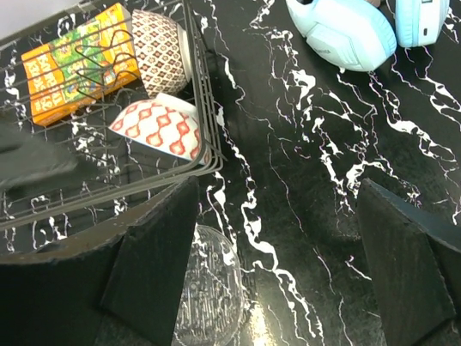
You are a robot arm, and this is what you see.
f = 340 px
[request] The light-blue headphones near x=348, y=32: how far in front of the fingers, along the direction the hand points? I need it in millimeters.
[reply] That'd be 233 millimeters.
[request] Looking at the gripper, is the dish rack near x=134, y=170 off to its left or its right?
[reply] Left, judging by the image.
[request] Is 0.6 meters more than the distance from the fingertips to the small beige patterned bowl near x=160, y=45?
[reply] Yes
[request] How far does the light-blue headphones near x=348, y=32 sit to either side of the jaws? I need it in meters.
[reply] 0.076 meters to the right, roughly.
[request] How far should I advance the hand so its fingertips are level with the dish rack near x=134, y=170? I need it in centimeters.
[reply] Estimated 20.1 centimeters.
